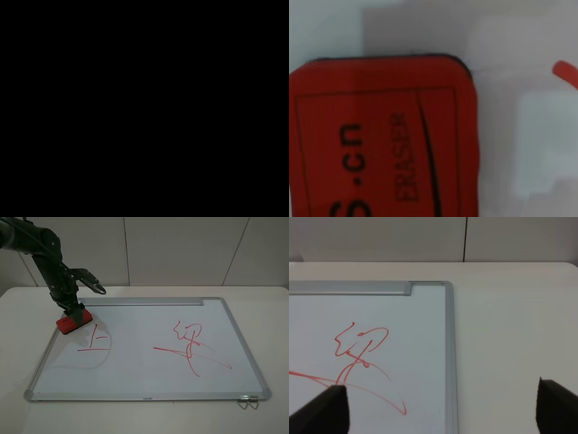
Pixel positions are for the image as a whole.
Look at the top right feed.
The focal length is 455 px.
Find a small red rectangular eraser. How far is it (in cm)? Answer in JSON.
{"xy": [378, 178], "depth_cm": 13.3}
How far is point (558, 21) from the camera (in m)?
0.14
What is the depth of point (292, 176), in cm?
13.5
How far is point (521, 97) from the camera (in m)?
0.14
